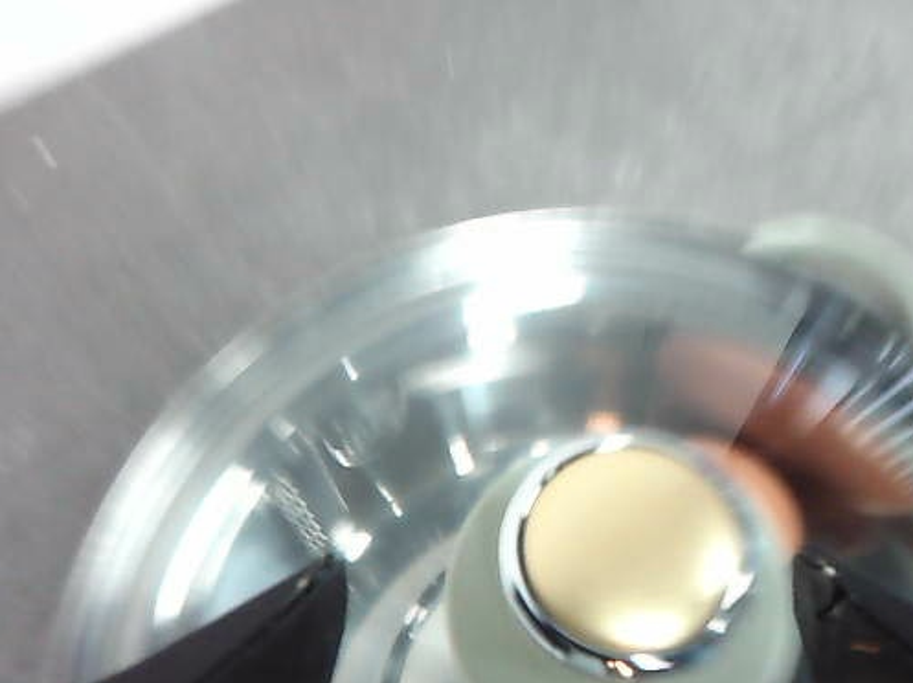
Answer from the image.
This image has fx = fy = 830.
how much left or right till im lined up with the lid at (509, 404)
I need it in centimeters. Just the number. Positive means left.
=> 1.9
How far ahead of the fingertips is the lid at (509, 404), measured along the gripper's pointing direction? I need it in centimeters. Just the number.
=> 13.0
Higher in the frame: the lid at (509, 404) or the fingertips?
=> the lid at (509, 404)
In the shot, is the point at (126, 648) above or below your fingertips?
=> below
